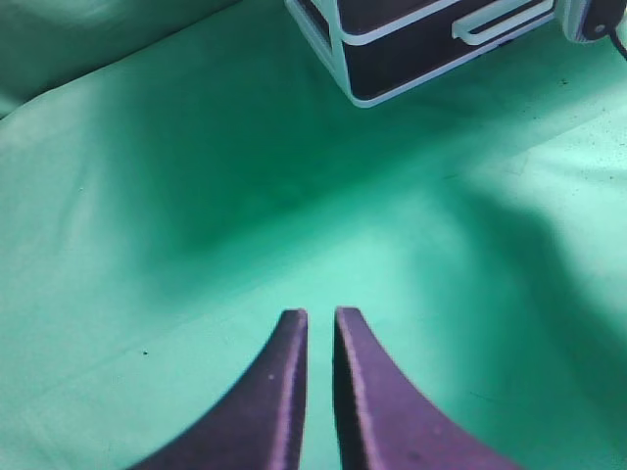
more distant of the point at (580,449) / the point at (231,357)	point at (231,357)
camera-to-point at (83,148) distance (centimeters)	61.0
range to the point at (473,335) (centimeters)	42.7
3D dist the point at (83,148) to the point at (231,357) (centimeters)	34.3
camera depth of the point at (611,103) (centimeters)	51.4
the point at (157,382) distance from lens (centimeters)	45.4
